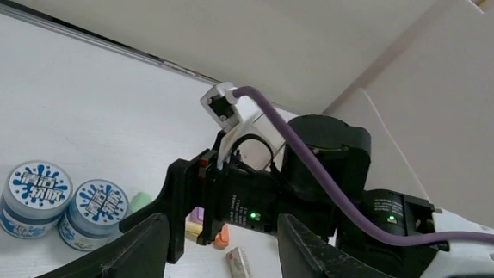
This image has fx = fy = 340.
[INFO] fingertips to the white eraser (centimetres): 38.6
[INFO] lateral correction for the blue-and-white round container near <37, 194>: left
